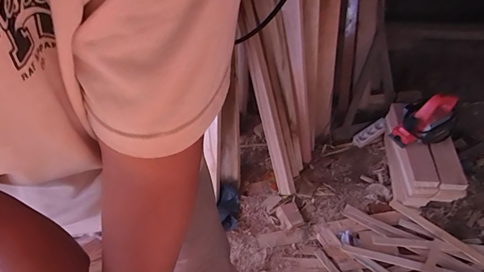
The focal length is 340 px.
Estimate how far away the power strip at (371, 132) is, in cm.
151.7
